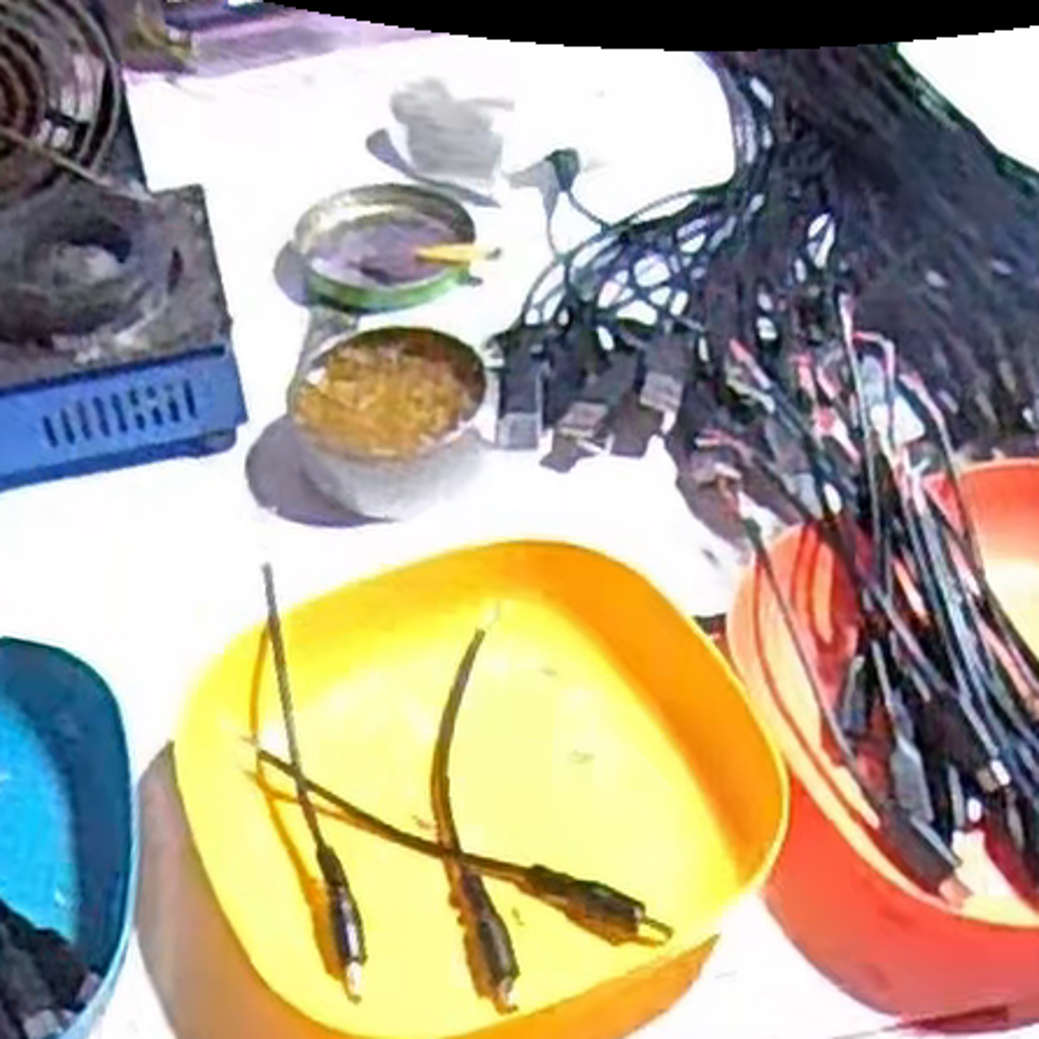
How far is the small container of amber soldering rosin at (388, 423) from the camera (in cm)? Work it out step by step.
Opposite edges: (287, 402), (487, 402)
Actual size ~ 6.4 cm
Apparent size = 487 - 287 = 200 px
Focal length ~ 1700 px
Distance from the camera = focal length * actual size / apparent size = 1700 * 6.4 / 200 = 54.4 cm
